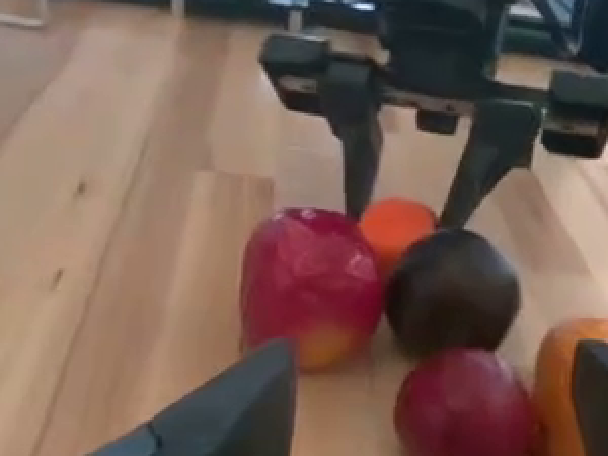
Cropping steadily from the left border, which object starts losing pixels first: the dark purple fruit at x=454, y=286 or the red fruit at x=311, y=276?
The red fruit
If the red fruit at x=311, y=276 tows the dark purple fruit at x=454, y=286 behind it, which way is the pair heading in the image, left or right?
Left
